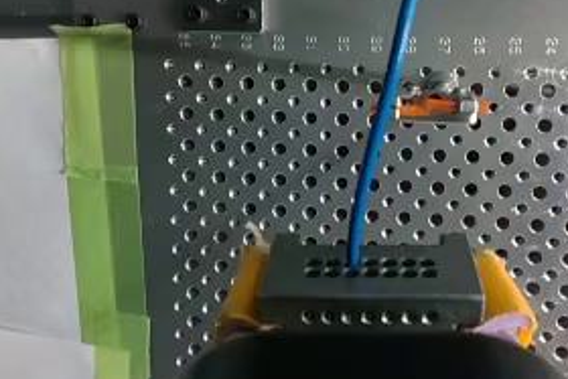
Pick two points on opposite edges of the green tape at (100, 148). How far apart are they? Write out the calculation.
Physical size ≈ 21.6 cm
Edges: (92, 28), (117, 347)
Apparent size = √((117 − 92)² + (347 − 28)²) = 320 px
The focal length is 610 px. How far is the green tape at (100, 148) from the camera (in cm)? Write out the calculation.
Distance = focal length × physical size / apparent size = 610 × 21.6 / 320 = 41.2 cm
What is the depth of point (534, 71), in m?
0.353
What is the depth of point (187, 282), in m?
0.410
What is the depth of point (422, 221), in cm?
37.8
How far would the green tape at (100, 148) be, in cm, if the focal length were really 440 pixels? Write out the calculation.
Distance = focal length × physical size / apparent size = 440 × 21.6 / 320 = 29.7 cm
